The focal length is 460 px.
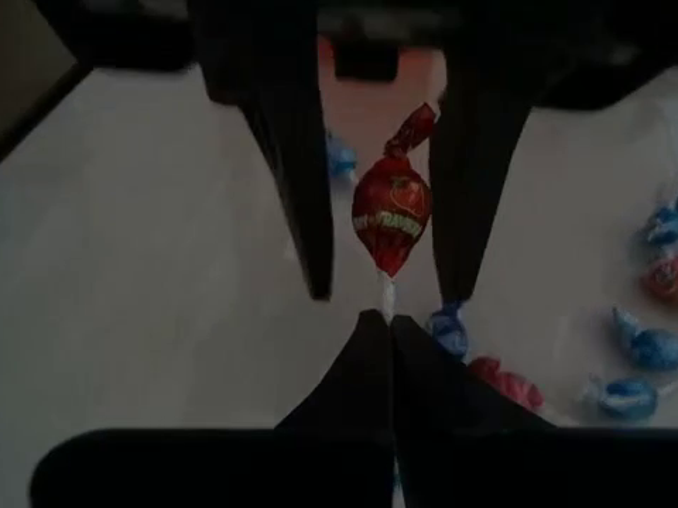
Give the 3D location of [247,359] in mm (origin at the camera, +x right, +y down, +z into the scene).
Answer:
(-42, 49, 214)

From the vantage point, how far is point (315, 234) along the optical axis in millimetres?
111

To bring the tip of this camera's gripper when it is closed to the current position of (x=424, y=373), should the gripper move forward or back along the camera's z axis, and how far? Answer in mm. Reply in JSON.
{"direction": "back", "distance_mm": 34}

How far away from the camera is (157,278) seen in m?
0.23

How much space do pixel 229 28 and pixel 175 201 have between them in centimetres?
17.4

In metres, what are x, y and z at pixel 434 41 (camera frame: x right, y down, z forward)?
(0.029, -0.065, 0.139)

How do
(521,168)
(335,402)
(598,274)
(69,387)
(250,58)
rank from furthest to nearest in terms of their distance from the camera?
(521,168) > (598,274) > (69,387) > (250,58) > (335,402)

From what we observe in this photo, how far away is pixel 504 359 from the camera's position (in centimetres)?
22.6

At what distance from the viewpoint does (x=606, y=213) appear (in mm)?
291

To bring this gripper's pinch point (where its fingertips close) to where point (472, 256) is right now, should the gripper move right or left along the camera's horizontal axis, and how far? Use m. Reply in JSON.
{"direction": "right", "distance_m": 0.022}

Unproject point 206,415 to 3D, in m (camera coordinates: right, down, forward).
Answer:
(-0.057, 0.070, 0.198)

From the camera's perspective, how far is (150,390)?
0.20 m

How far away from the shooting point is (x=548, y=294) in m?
0.25

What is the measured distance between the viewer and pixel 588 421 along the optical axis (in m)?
0.21

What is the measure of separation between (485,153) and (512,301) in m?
0.15

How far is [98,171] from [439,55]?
27.3 cm

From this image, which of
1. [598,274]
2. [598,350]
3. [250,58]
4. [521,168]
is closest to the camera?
[250,58]

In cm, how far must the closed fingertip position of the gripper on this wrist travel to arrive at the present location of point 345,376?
3.7

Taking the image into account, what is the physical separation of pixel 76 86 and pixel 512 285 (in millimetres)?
311

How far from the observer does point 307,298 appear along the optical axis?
236mm

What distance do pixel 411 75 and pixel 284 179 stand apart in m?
0.28

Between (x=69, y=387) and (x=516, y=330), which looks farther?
(x=516, y=330)

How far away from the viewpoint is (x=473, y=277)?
4.59 inches

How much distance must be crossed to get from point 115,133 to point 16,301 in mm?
123

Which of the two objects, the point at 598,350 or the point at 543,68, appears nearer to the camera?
the point at 543,68

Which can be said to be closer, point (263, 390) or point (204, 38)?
point (204, 38)

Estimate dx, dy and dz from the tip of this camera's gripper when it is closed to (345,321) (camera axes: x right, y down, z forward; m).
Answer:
(-0.009, 0.014, 0.121)
